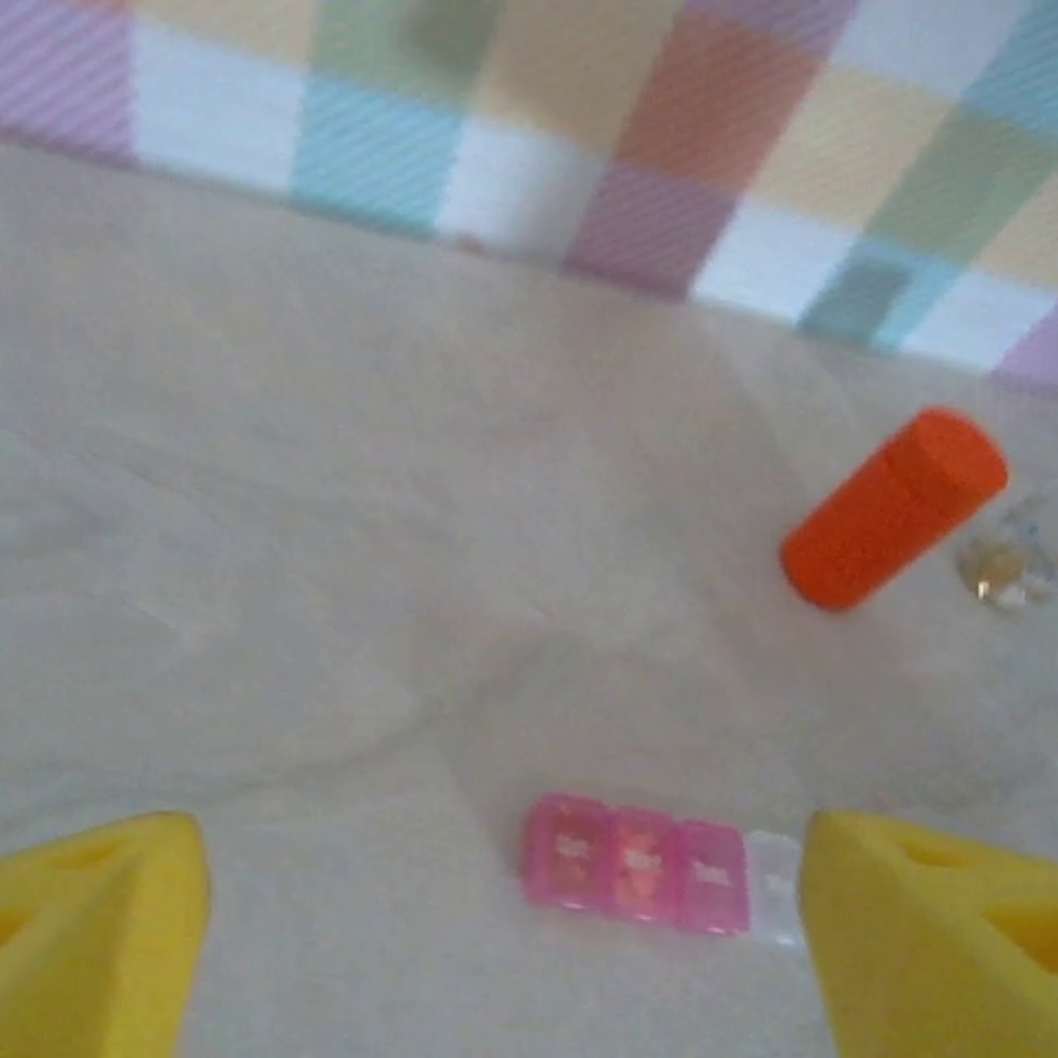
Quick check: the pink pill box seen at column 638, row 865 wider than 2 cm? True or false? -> true
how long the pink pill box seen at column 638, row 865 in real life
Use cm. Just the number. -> 8.8
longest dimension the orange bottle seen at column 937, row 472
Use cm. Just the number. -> 11.7
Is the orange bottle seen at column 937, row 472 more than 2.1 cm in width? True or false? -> true
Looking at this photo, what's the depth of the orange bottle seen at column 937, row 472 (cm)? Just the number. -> 38.1
